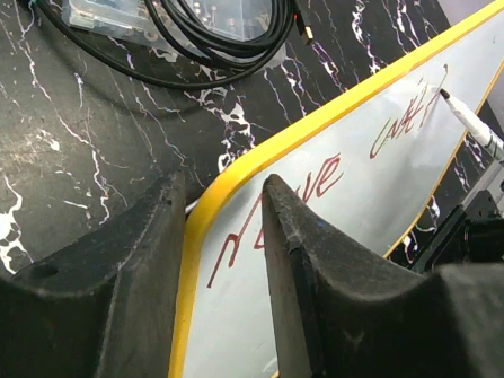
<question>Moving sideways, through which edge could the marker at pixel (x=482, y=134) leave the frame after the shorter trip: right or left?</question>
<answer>Right.</answer>
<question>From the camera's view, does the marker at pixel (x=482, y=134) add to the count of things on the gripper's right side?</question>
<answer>Yes.</answer>
